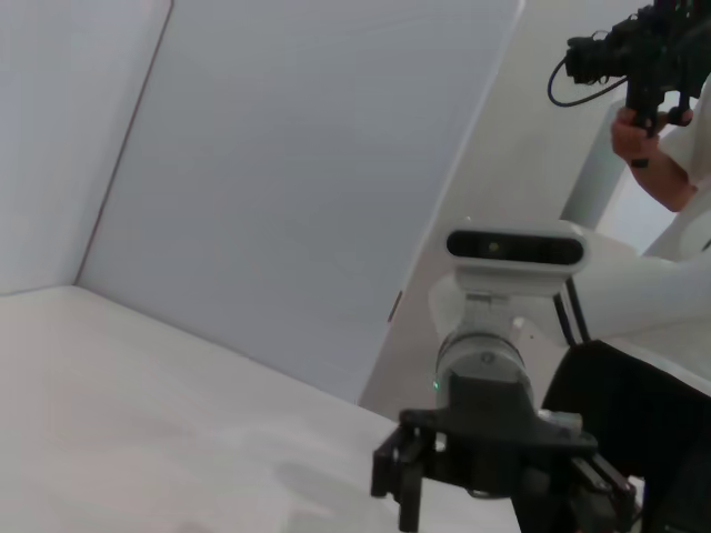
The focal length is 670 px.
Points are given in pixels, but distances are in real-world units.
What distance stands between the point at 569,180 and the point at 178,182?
3.784ft

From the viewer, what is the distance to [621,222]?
245.5 centimetres

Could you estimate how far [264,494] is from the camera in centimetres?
53.6

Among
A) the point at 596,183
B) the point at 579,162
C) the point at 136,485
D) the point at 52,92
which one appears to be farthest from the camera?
the point at 596,183

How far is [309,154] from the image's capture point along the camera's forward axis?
802mm

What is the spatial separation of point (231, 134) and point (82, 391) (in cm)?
35.6

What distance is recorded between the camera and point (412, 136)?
78.9 cm

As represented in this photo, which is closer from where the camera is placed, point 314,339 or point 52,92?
point 52,92

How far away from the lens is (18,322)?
0.681 metres

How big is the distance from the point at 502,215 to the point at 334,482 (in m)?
1.210

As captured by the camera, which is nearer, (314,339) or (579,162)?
(314,339)

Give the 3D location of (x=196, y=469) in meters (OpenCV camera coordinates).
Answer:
(-0.119, 0.157, 0.534)

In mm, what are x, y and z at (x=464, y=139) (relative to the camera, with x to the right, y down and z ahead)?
(137, -154, 797)

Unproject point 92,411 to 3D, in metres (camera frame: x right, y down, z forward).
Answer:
(-0.210, 0.116, 0.561)

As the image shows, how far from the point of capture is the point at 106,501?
0.446m

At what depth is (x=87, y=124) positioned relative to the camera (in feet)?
2.389

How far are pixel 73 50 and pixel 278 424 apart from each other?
41.4 cm

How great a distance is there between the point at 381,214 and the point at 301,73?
0.189m

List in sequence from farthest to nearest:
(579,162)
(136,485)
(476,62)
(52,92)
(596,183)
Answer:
(596,183) > (579,162) > (476,62) > (52,92) > (136,485)

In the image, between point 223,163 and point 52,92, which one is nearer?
point 52,92

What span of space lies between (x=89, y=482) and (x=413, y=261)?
47.3cm

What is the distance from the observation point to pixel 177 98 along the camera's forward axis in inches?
31.74

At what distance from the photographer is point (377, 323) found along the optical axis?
835 millimetres
